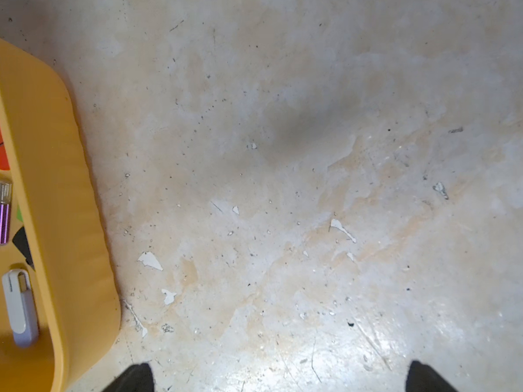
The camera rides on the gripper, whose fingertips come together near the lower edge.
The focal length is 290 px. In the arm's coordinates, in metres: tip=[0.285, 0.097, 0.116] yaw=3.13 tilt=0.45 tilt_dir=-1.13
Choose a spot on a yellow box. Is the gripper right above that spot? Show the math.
Yellow box: at (59, 230)
Where the gripper would land: (300, 286)
Gap right in the picture ≈ -0.143 m
Gap up in the picture ≈ 0.037 m
Picture right, in the arm's axes = (cos(yaw), sin(yaw)) = (cos(3.13), sin(3.13)) = (-1.000, 0.012)
Picture up, in the arm's axes = (-sin(yaw), cos(yaw)) = (-0.012, -1.000)
Move = gap right × picture right + gap up × picture up = -0.143 × (-1.000, 0.012) + 0.037 × (-0.012, -1.000) = (0.143, -0.039) m
Target = tip + move = (0.285, 0.097) + (0.143, -0.039) = (0.428, 0.058) m
Distance to move = √(0.143² + (-0.039)²) = 0.148 m
Lined up (within 0.02 m)? 0.148 ≥ 0.02, so no
